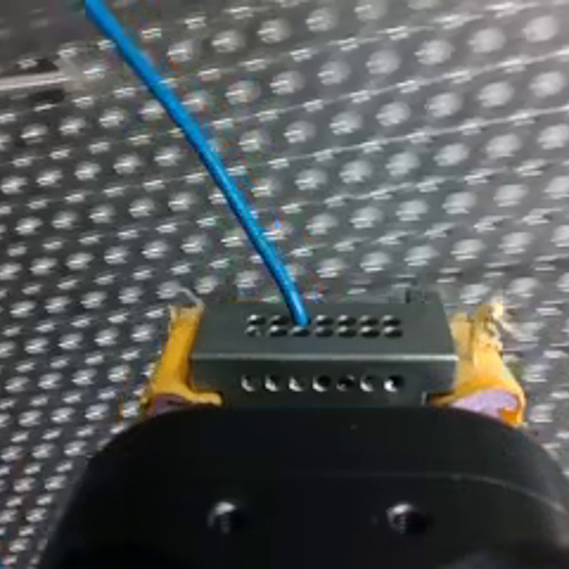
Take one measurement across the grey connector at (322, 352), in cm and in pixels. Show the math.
Actual size ≈ 4.3 cm
Edges: (190, 357), (453, 348)
Size in the image = √((453 - 190)² + (357 - 348)²) = 263 px
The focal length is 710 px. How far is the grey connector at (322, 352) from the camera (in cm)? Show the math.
Distance = focal length · actual size / size in the image = 710 · 4.3 / 263 = 11.6 cm
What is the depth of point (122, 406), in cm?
36.5
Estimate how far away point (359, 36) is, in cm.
28.0
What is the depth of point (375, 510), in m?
0.073
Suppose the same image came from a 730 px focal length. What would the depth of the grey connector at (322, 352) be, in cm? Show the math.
Distance = focal length · actual size / size in the image = 730 · 4.3 / 263 = 11.9 cm
